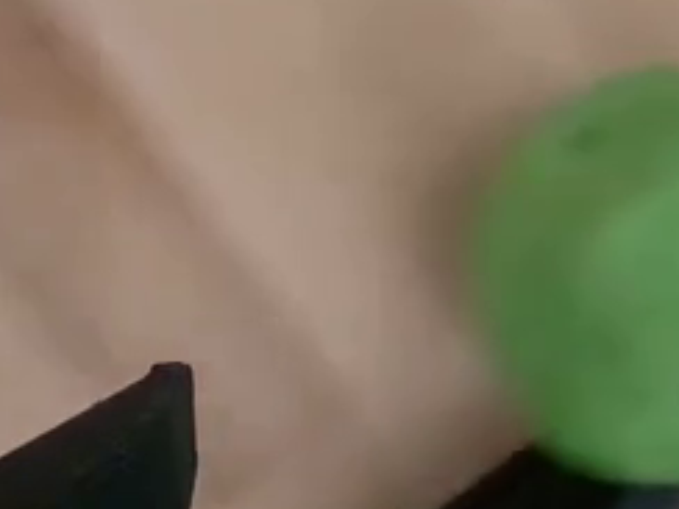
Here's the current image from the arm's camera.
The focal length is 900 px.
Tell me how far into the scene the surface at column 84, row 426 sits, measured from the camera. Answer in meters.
0.087 meters
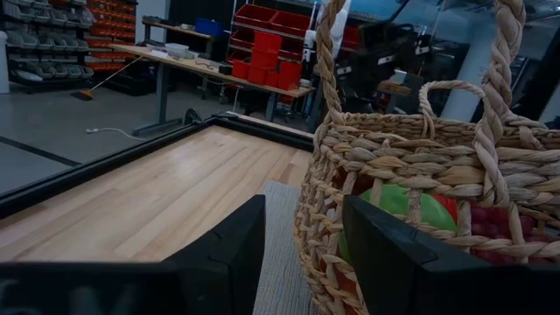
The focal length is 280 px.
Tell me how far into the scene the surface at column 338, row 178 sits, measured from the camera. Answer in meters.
0.216 meters
